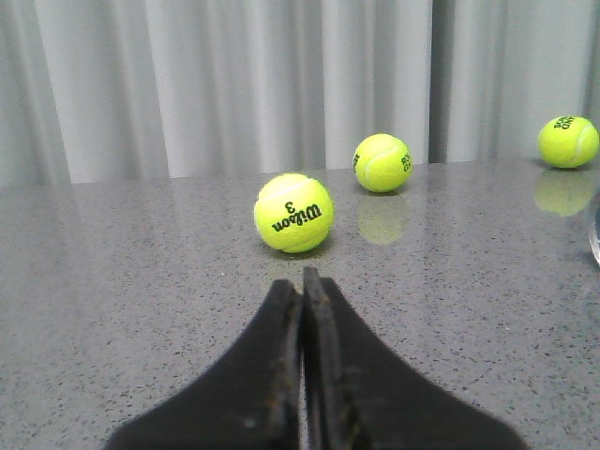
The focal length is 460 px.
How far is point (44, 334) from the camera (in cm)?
30.4
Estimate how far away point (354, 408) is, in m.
0.064
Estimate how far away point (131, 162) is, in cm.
68.6
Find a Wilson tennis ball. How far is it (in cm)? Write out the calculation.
Position in the image: (382, 163)
Edges: (353, 162), (411, 162)
Size in pixels = 411 - 353 = 58 px
Real size ~ 6.4 cm
Distance = focal length * real size / size in pixels = 460 * 6.4 / 58 = 50.8 cm
